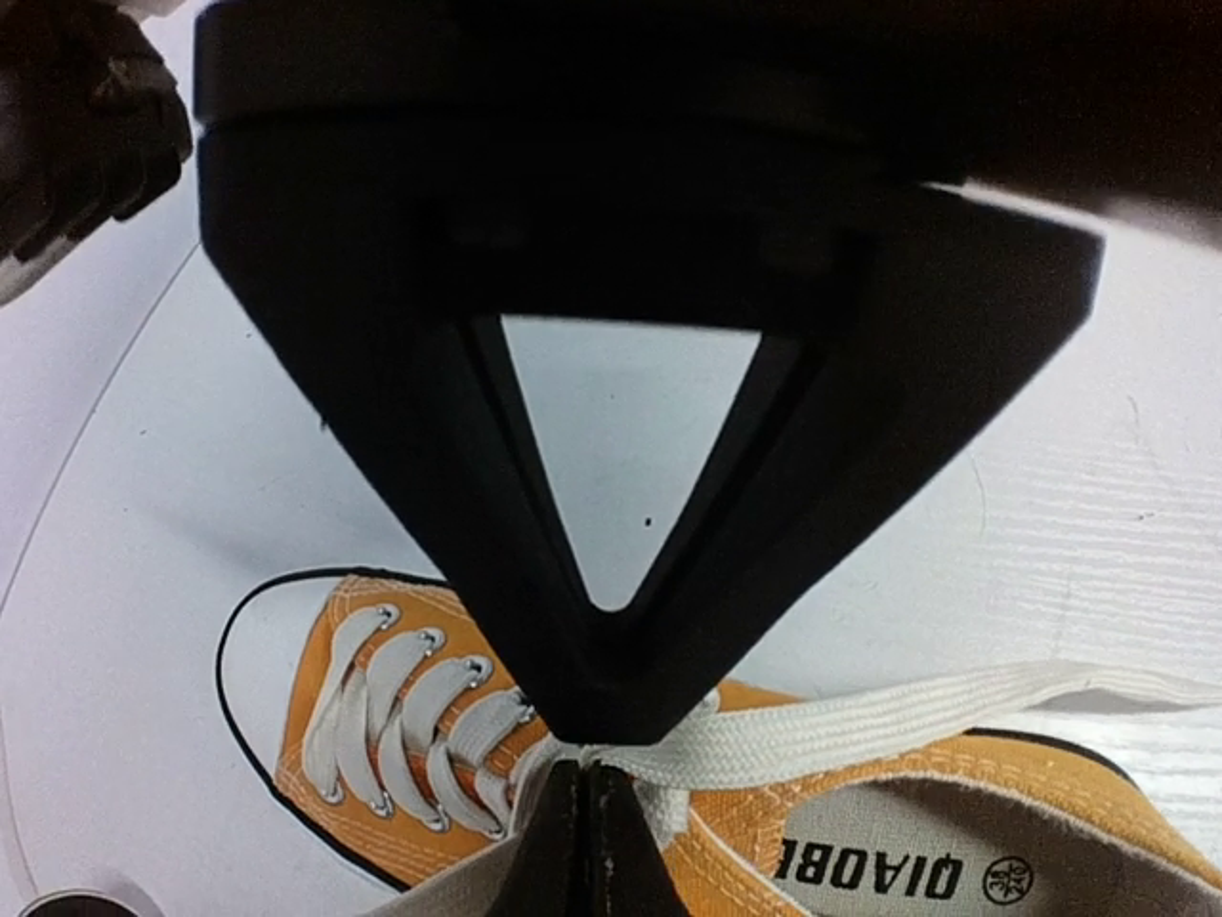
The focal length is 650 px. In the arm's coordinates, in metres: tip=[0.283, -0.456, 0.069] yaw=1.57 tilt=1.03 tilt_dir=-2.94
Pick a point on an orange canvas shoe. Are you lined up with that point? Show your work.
Orange canvas shoe: pixel (371, 705)
Spot straight below the gripper: (682, 785)
Offset right in the picture ≈ -0.059 m
Offset up in the picture ≈ 0.015 m
Picture right, in the arm's axes = (cos(yaw), sin(yaw)) = (cos(1.57), sin(1.57)) = (0.001, 1.000)
Picture up, in the arm's axes = (-sin(yaw), cos(yaw)) = (-1.000, 0.001)
Move = offset right × picture right + offset up × picture up = -0.059 × (0.001, 1.000) + 0.015 × (-1.000, 0.001) = (-0.015, -0.059) m
Target = tip + move = (0.283, -0.456) + (-0.015, -0.059) = (0.268, -0.515) m
Length of the move = √((-0.015)² + (-0.059)²) = 0.061 m
Lined up (within 0.02 m)? 0.061 ≥ 0.02, so no
